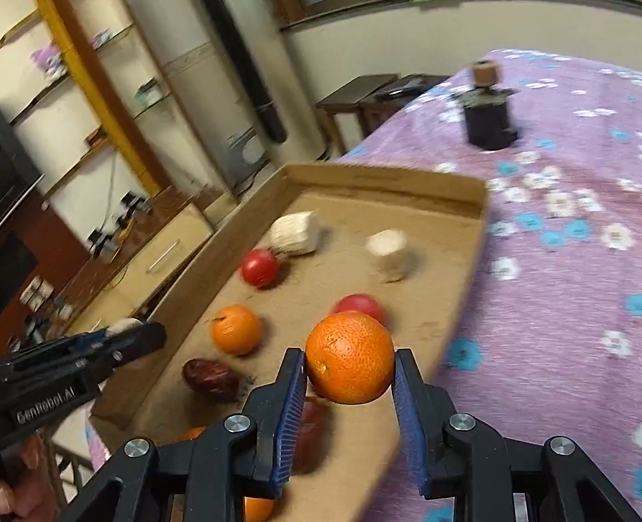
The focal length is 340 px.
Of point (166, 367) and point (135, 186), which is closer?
point (166, 367)

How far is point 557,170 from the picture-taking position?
25.4 centimetres

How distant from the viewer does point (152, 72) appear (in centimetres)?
148.8

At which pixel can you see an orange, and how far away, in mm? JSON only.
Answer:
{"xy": [349, 357], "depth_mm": 109}

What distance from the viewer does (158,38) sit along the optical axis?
1446 mm

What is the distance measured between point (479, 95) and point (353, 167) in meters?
0.163

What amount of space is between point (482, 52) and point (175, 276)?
1773 mm

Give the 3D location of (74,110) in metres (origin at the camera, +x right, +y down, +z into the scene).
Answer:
(-1.338, -0.807, 1.349)

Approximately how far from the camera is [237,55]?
1.506 meters

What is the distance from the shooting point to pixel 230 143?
2.016 meters

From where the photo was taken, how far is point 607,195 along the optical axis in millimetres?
211

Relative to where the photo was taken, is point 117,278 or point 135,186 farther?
point 135,186

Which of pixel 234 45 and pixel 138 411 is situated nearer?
pixel 138 411

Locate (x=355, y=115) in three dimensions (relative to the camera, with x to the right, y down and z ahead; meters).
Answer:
(0.141, -0.627, 1.381)

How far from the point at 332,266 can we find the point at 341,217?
0.058 m

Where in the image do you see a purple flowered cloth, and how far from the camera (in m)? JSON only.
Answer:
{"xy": [615, 276], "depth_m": 0.170}

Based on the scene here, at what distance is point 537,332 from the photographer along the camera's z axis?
175 millimetres

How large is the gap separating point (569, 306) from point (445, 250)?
0.101m

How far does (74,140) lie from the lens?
1.418 m
